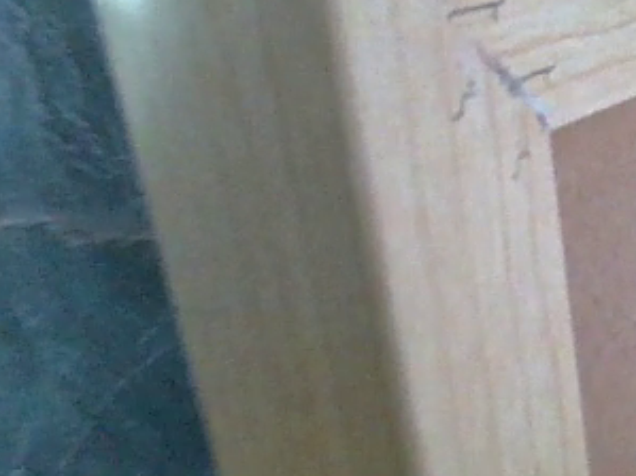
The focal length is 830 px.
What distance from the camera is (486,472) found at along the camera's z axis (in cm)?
6.2

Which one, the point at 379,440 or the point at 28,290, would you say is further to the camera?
the point at 28,290

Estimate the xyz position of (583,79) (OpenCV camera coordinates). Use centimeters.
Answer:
(2.3, -1.3, 6.9)

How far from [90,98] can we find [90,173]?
1.3 centimetres

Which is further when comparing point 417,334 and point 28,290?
point 28,290

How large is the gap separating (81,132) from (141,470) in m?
0.060

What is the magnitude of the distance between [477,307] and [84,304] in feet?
0.324

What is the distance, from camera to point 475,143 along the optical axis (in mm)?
61

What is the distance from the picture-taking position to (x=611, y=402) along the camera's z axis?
8.3cm

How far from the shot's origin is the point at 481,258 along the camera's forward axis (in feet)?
0.200

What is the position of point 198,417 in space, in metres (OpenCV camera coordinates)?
(-0.022, 0.033, 0.156)

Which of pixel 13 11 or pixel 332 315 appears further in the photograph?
pixel 13 11

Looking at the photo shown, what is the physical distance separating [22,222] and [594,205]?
9.6 cm

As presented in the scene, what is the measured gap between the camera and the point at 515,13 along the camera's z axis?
63 millimetres

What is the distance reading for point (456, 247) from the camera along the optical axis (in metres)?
0.059

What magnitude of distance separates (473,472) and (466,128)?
26 millimetres

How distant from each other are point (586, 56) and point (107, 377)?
0.106m

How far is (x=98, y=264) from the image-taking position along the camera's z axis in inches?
5.76

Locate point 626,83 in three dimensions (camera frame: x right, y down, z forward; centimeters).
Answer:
(2.8, -1.4, 7.3)

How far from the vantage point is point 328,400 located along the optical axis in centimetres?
6.1

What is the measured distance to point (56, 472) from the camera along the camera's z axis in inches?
5.63
